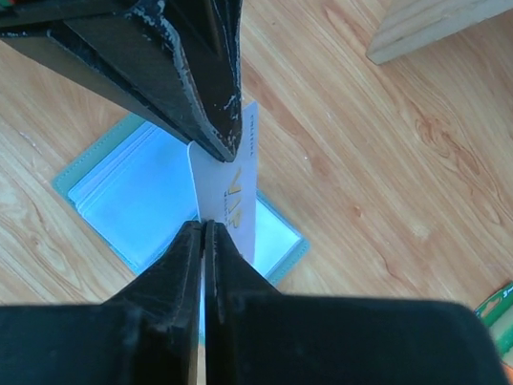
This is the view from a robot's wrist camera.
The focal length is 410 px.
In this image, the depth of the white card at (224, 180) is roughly 15.5 cm.
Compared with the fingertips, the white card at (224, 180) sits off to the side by 1.4 cm right.
